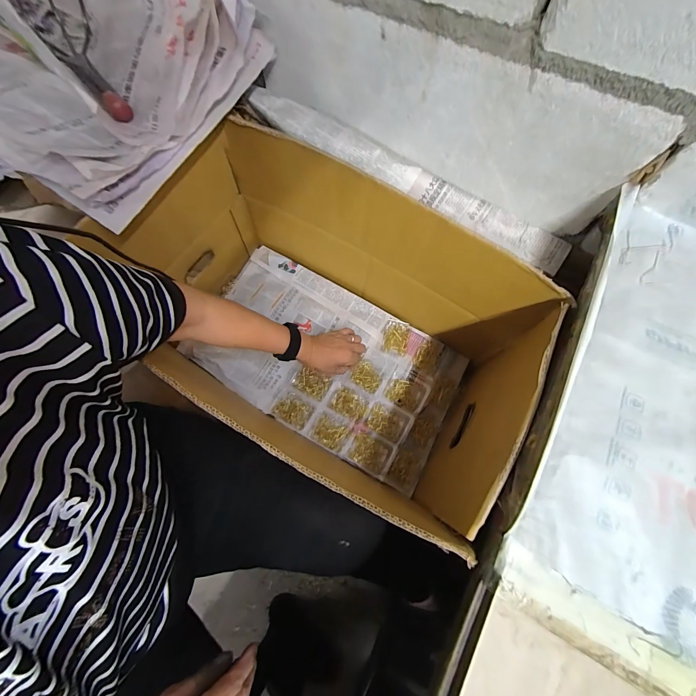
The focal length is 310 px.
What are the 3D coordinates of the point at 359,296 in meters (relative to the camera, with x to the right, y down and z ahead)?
(0.026, -0.119, 0.707)

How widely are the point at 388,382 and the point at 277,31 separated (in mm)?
615

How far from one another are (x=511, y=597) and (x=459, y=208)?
52.0cm

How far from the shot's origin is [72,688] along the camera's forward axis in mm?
225

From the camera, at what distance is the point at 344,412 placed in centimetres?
61.5

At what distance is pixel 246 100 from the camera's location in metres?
0.506

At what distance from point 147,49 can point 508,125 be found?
52.0cm

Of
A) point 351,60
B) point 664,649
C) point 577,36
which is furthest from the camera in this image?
point 351,60

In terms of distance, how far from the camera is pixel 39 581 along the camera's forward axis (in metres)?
0.198

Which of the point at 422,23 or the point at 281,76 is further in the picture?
the point at 281,76

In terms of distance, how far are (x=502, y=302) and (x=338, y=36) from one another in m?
0.454

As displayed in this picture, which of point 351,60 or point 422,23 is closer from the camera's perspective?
point 422,23

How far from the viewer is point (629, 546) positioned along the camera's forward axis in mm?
277

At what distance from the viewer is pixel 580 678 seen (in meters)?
0.252

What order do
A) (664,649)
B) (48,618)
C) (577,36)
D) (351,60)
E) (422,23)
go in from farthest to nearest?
(351,60)
(422,23)
(577,36)
(664,649)
(48,618)

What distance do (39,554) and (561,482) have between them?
0.413 m

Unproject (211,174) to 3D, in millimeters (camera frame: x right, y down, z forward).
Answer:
(-237, -302, 531)

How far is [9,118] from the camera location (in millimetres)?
409

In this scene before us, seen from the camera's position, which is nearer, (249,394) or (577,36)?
(577,36)

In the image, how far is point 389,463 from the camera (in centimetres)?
58.7

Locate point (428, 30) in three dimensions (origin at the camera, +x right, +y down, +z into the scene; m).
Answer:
(0.099, -0.393, 0.378)

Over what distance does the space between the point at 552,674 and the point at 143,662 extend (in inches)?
22.13

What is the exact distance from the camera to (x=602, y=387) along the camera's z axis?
329 mm
